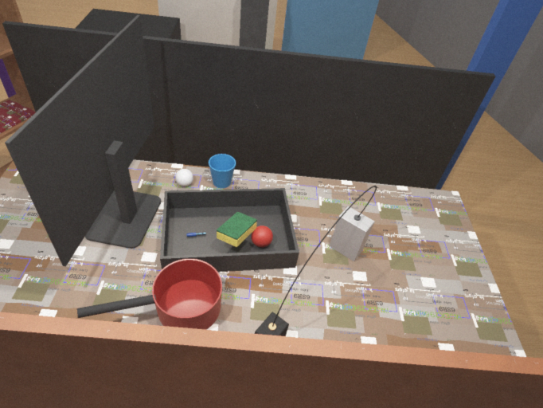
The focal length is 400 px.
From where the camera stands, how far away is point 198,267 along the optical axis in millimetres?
1068

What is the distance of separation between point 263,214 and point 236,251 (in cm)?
17.6

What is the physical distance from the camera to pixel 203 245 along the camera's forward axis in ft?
3.933

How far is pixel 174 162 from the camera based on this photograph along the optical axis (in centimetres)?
165.8

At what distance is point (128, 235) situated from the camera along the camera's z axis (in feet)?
3.900

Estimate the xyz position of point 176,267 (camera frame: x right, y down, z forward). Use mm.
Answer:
(-251, 167, 1053)

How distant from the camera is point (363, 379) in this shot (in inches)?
19.33

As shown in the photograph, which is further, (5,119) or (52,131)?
(5,119)

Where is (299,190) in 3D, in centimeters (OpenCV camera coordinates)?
(9.8, -4.6, 141.2)

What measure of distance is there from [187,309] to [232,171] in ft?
1.601

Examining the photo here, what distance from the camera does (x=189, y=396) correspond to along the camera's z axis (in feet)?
1.831

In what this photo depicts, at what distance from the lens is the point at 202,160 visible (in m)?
1.647

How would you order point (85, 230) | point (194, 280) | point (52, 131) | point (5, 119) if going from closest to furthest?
point (52, 131), point (85, 230), point (194, 280), point (5, 119)

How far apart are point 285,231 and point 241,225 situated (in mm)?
179

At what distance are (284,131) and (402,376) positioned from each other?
1161 mm

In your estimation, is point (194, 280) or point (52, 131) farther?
point (194, 280)

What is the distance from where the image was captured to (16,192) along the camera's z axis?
4.185 feet

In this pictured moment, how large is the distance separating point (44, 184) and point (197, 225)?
0.513m

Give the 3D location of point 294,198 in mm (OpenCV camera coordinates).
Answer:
(77, -20, 1384)

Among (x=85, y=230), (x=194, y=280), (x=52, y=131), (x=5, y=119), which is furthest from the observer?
(x=5, y=119)

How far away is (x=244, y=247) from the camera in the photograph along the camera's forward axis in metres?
1.210

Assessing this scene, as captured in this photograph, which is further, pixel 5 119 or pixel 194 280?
pixel 5 119

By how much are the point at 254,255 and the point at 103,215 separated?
49.7 centimetres
